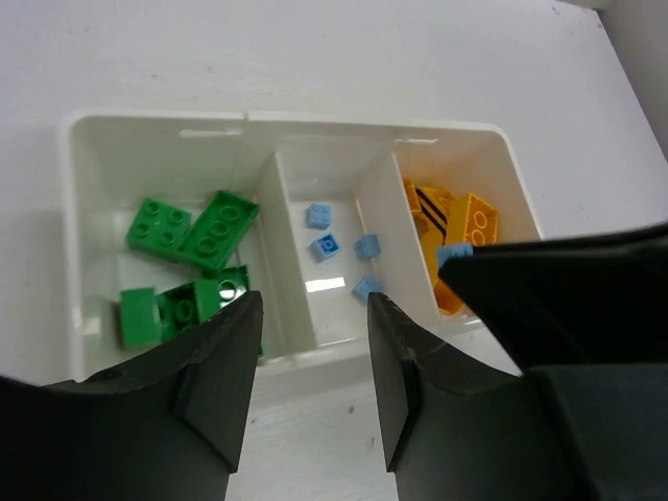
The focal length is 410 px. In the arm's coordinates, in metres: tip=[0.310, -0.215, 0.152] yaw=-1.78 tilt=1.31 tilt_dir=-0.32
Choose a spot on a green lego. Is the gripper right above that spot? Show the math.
Green lego: pixel (221, 227)
Going straight down, the gripper lands at: (247, 359)
Offset right in the image ≈ -0.028 m
Offset up in the image ≈ 0.085 m
Image right, in the arm's axes = (cos(yaw), sin(yaw)) = (cos(-1.78), sin(-1.78)) = (-0.208, -0.978)
Image up, in the arm's axes = (-sin(yaw), cos(yaw)) = (0.978, -0.208)
Move = offset right × image right + offset up × image up = -0.028 × (-0.208, -0.978) + 0.085 × (0.978, -0.208) = (0.089, 0.010) m
Goal = tip + move = (0.310, -0.215) + (0.089, 0.010) = (0.399, -0.205) m
Distance to move = √(0.089² + 0.010²) = 0.090 m
Lined up (within 0.02 m)? 0.090 ≥ 0.02, so no
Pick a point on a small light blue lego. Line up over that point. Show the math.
Small light blue lego: pixel (326, 245)
Going straight down, the gripper lands at: (247, 359)
Offset right in the image ≈ 0.050 m
Offset up in the image ≈ 0.085 m
Image right, in the arm's axes = (cos(yaw), sin(yaw)) = (cos(-1.78), sin(-1.78)) = (-0.208, -0.978)
Image up, in the arm's axes = (-sin(yaw), cos(yaw)) = (0.978, -0.208)
Move = offset right × image right + offset up × image up = 0.050 × (-0.208, -0.978) + 0.085 × (0.978, -0.208) = (0.073, -0.067) m
Goal = tip + move = (0.310, -0.215) + (0.073, -0.067) = (0.383, -0.282) m
Distance to move = √(0.073² + (-0.067)²) = 0.099 m
Lined up before moving (within 0.02 m)? 0.099 ≥ 0.02, so no
